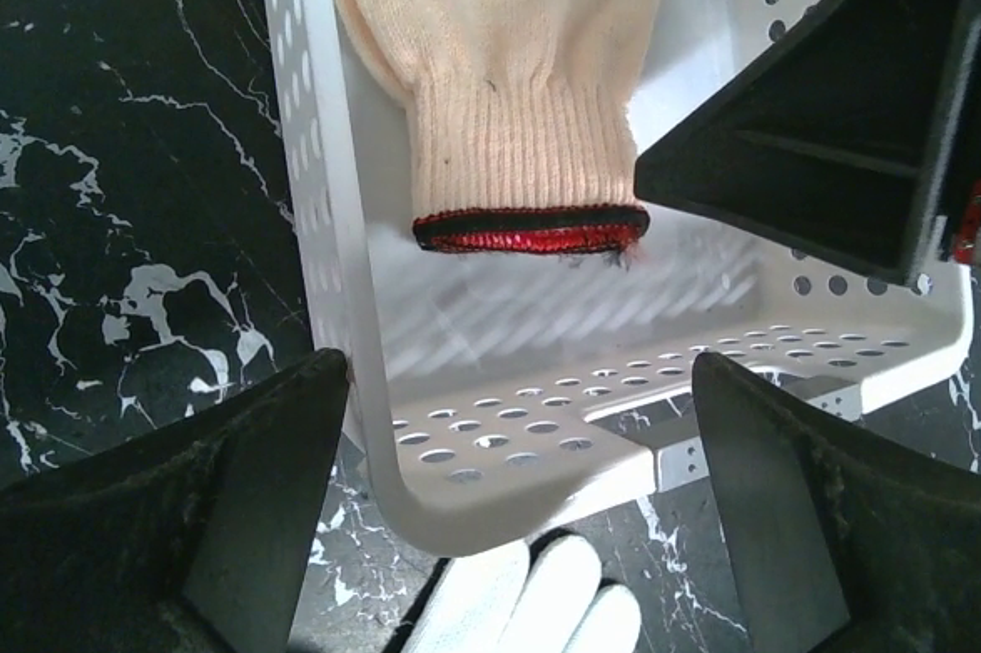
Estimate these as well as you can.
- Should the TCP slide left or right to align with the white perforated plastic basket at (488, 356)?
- left
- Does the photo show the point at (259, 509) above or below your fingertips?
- below
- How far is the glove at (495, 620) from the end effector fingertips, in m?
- 0.117 m
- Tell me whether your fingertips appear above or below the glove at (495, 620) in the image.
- above
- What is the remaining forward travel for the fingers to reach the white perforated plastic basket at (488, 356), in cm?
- 4.2 cm
